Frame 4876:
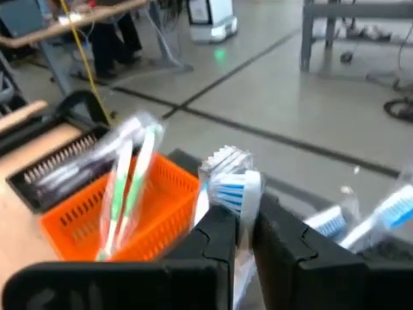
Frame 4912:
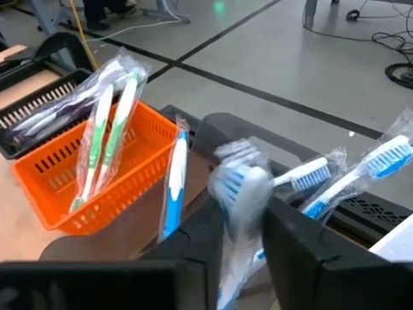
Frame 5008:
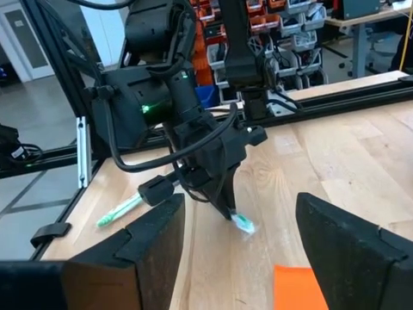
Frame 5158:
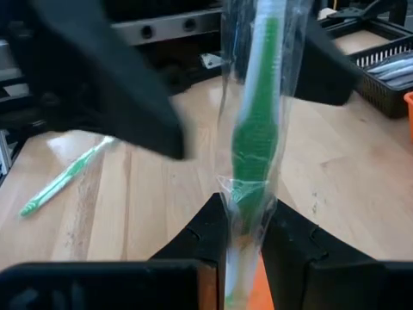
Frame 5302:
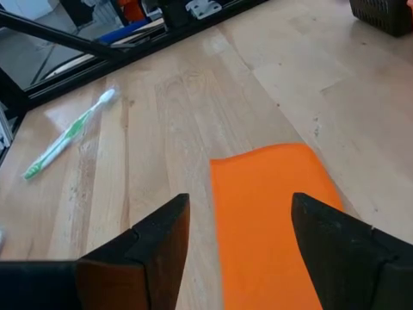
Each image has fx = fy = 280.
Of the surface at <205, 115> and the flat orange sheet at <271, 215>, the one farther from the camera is the surface at <205, 115>.
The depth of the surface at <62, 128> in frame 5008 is three hundred thirty-three centimetres.
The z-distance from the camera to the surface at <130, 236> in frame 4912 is twenty-six centimetres.
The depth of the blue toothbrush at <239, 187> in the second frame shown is nine centimetres.
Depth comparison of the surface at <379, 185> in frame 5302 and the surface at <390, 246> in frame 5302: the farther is the surface at <379, 185> in frame 5302.
